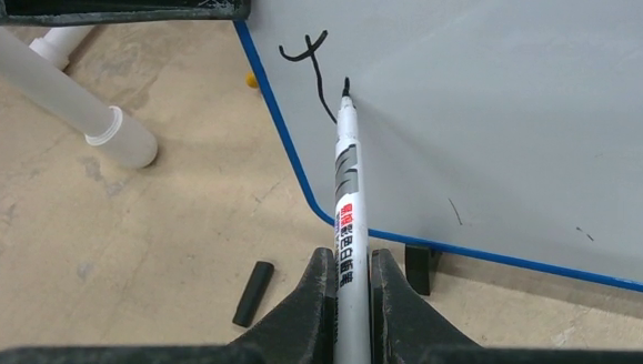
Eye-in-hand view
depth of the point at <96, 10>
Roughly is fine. 7 inches
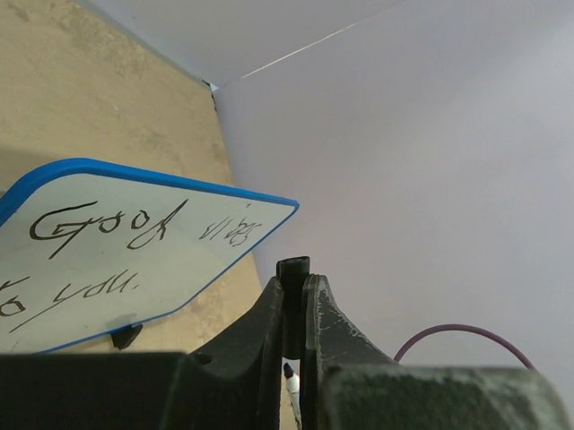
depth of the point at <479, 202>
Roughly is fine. 26 inches
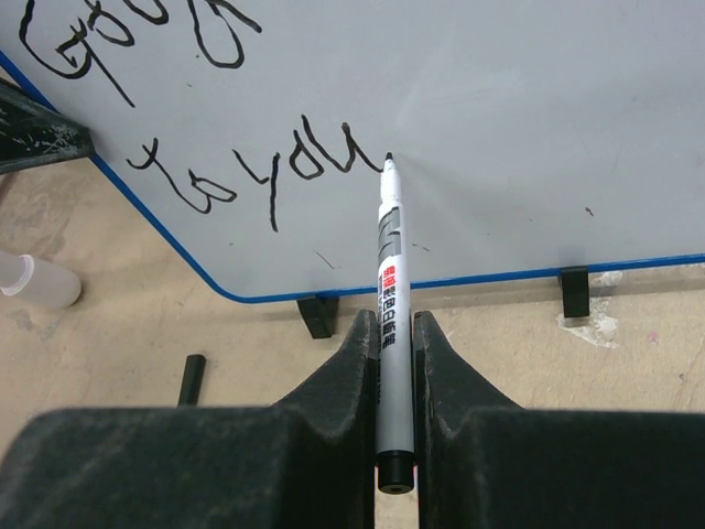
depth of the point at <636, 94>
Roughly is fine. 6 inches
